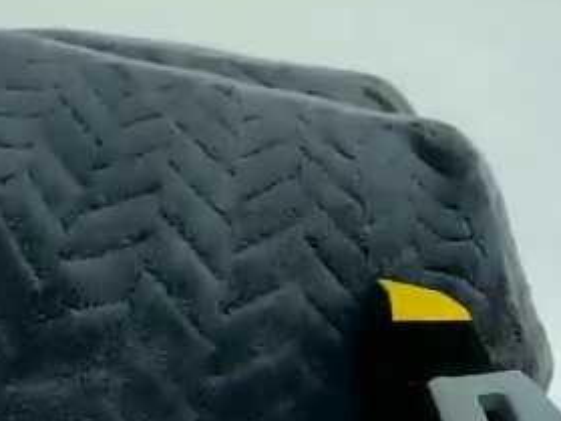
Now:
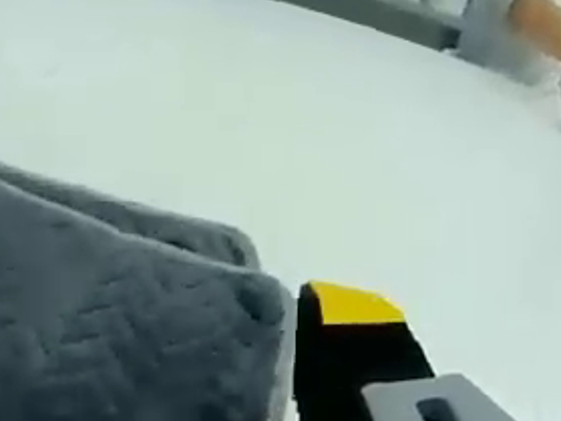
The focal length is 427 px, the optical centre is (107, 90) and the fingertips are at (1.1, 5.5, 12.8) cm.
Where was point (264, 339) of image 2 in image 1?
[467, 195]
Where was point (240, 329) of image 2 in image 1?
[436, 190]
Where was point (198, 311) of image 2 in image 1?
[384, 173]
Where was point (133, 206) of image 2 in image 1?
[240, 58]
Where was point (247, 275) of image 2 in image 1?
[414, 123]
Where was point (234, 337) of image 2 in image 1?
[435, 201]
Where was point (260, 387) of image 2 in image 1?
[487, 253]
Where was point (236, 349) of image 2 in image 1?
[443, 215]
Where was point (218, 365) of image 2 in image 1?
[432, 240]
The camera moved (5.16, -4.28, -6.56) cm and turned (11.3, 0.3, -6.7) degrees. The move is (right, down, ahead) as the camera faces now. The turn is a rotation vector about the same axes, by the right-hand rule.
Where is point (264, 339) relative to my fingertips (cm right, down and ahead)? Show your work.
Match in image 1: (467, 195)
Lens distortion: too large to triangulate
Estimated depth ≈ 16.8 cm
Right of the camera ≈ 7.5 cm
Down from the camera ≈ 11.8 cm
Offset = (right, down, depth) − fingertips = (7.5, 11.8, 16.8) − (1.1, 5.5, 12.8) = (6.4, 6.3, 4.0) cm
Would the fingertips close on that exact spot? no
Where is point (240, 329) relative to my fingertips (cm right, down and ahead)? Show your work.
Match in image 1: (436, 190)
Lens distortion: too large to triangulate
Estimated depth ≈ 17.9 cm
Right of the camera ≈ 6.5 cm
Down from the camera ≈ 11.7 cm
Offset = (right, down, depth) − fingertips = (6.5, 11.7, 17.9) − (1.1, 5.5, 12.8) = (5.4, 6.2, 5.1) cm
Would the fingertips close on that exact spot? no
